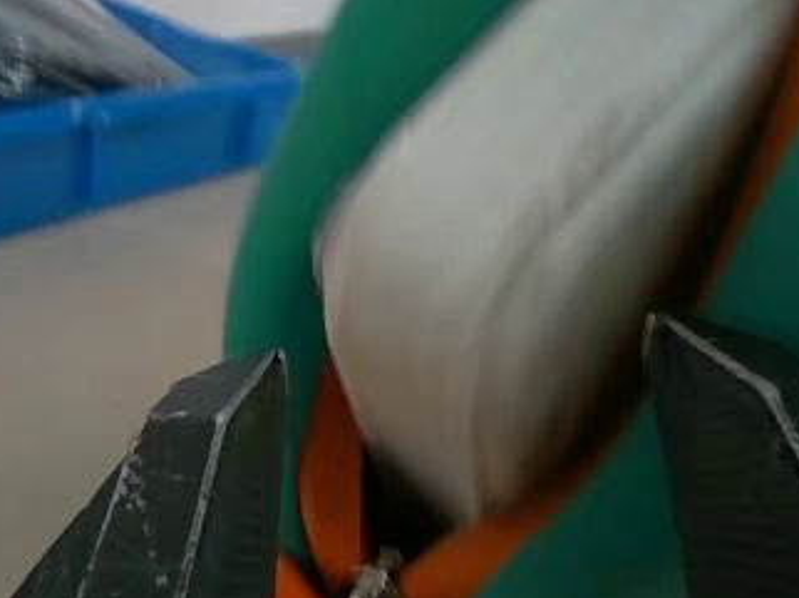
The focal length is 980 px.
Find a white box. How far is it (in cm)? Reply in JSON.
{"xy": [581, 167], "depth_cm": 9.2}
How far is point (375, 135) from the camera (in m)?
0.102
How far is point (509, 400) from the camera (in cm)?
9.7
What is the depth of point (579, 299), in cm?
9.4
